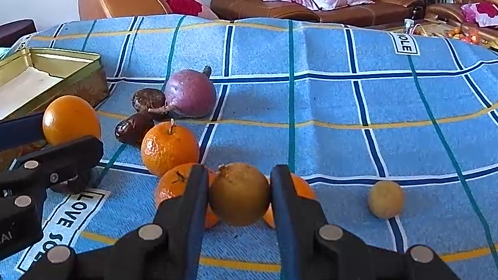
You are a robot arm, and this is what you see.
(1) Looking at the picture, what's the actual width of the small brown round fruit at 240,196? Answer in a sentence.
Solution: The small brown round fruit at 240,196 has a width of 0.022 meters.
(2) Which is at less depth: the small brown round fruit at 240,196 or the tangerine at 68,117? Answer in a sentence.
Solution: The small brown round fruit at 240,196 and the tangerine at 68,117 differ in depth, and the closer of them is the small brown round fruit.
